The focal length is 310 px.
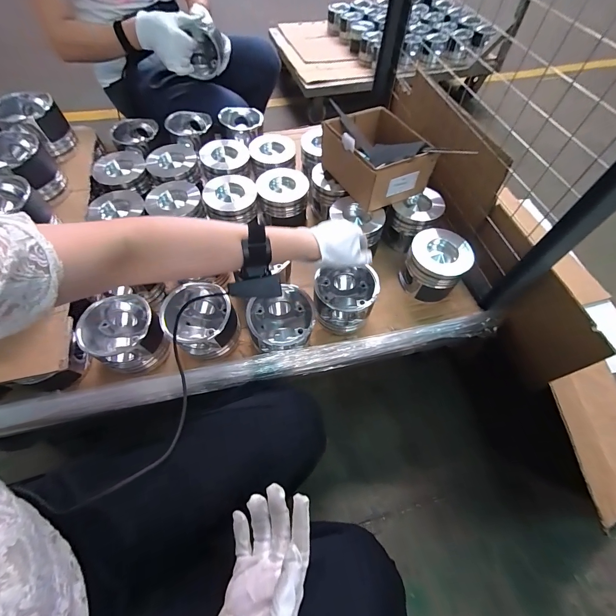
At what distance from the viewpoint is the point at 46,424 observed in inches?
20.07

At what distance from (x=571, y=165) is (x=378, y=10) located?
176.3cm

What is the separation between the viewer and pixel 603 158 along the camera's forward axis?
0.382 metres

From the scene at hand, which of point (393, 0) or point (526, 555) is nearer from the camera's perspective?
point (526, 555)

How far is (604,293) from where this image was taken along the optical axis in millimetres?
979

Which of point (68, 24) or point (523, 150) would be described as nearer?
point (523, 150)

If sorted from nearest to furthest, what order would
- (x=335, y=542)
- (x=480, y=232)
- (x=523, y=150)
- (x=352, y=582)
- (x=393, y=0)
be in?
1. (x=352, y=582)
2. (x=335, y=542)
3. (x=523, y=150)
4. (x=480, y=232)
5. (x=393, y=0)

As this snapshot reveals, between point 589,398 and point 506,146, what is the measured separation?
26.70 inches

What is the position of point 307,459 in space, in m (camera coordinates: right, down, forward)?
(0.000, 0.209, 0.423)

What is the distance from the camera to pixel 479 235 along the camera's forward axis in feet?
2.056

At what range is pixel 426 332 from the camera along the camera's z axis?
58.1cm

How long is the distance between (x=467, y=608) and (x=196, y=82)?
1.413 metres

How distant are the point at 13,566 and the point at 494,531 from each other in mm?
814

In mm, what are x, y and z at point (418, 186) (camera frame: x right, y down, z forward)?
(229, -252, 637)

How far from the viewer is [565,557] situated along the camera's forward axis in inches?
24.64

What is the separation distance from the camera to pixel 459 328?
597 millimetres

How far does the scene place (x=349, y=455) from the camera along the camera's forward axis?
77.9 cm

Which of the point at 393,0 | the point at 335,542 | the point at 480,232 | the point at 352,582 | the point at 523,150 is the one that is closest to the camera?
the point at 352,582

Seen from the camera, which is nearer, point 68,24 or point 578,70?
point 578,70

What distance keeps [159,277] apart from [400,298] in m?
0.469

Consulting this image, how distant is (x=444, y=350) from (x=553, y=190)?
0.512 metres

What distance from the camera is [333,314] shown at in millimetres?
557

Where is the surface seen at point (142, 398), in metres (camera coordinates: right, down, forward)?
(-0.273, 0.150, 0.507)
